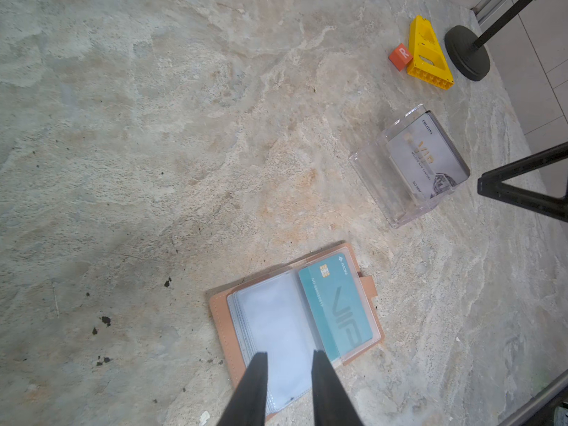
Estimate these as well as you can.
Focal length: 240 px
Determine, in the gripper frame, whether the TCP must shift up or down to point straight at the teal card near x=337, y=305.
Down
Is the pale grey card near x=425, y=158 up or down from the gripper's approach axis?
Up
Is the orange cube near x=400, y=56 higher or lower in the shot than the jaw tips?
Higher
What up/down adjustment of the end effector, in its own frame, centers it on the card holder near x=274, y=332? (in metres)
Down by 0.078 m
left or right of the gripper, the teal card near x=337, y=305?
Right
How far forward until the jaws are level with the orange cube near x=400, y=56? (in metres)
0.388 m
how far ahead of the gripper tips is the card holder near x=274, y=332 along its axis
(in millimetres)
79 mm
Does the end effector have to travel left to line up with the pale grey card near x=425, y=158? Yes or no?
No
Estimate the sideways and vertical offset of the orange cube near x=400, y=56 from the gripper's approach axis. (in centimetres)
Right by 17.4 cm, up by 14.1 cm
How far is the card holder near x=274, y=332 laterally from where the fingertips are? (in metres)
Left by 0.014 m
